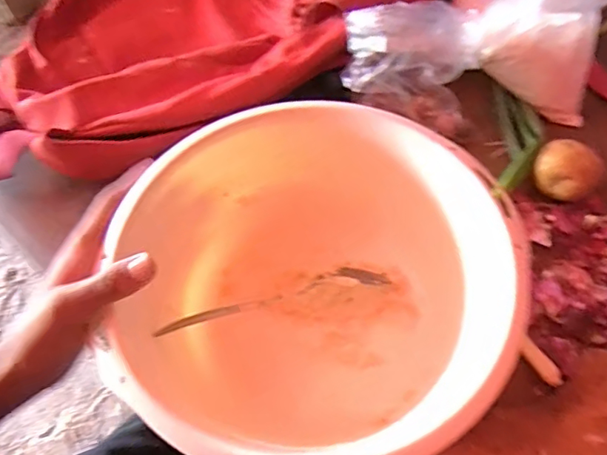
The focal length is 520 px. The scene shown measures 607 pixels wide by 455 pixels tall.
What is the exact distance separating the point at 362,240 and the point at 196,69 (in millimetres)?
213

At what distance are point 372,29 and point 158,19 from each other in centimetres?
25.5

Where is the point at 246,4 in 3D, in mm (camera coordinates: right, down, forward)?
(-62, -243, 562)

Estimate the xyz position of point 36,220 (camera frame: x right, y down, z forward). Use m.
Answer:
(-0.240, -0.006, 0.461)

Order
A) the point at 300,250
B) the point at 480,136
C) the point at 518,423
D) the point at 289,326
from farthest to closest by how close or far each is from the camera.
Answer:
the point at 480,136 > the point at 300,250 > the point at 289,326 > the point at 518,423

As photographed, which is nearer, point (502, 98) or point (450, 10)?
point (450, 10)

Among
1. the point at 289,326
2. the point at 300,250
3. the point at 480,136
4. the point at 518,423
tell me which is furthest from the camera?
the point at 480,136

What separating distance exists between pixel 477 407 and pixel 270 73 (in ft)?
1.047

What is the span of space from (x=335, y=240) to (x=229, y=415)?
15.6 cm

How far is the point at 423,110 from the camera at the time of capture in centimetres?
45.8

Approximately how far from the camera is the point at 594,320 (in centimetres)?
37.4

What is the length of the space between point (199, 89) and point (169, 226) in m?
0.137

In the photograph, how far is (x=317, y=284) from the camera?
1.204 feet

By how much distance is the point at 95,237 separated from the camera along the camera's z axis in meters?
0.323

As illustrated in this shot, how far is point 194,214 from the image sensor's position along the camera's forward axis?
38.6 centimetres

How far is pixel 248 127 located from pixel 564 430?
289 millimetres

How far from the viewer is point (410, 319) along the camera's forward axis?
15.05 inches

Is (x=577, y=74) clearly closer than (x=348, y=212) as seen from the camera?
No

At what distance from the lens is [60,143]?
0.415 meters

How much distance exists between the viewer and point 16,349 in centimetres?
29.4

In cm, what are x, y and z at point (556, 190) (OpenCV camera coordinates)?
(20.3, -3.0, 41.6)

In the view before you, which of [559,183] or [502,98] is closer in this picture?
[559,183]

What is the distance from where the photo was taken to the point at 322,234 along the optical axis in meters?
0.416
